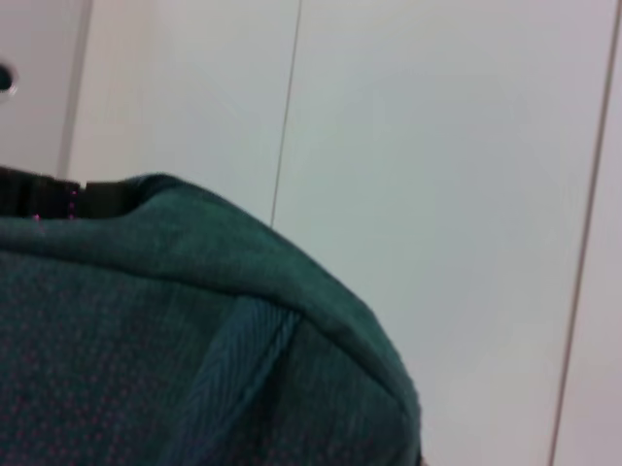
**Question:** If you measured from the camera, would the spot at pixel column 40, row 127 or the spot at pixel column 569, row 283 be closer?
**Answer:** spot at pixel column 569, row 283

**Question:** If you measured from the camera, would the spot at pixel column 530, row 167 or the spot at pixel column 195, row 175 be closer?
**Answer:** spot at pixel column 530, row 167

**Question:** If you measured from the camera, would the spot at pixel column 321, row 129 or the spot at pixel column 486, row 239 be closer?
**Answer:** spot at pixel column 486, row 239

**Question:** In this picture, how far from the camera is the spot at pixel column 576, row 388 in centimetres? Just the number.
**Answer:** 39.0

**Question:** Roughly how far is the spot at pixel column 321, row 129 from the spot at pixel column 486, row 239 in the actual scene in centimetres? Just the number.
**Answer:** 20.6

